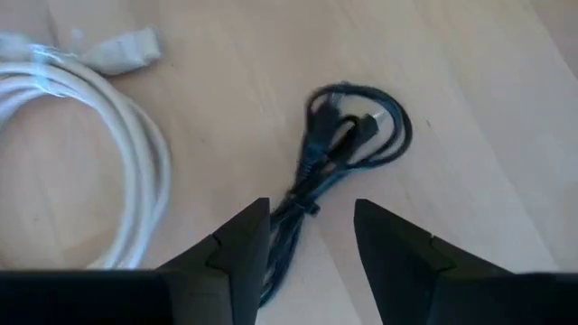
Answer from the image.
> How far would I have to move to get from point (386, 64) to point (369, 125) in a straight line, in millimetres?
Approximately 34 millimetres.
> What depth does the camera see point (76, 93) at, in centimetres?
Approximately 15.8 centimetres.
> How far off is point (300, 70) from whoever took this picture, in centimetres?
Approximately 15.5 centimetres.
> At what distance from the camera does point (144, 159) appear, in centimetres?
Approximately 14.8 centimetres.
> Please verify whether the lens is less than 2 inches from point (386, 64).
No.
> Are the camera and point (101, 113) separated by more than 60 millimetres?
Yes.
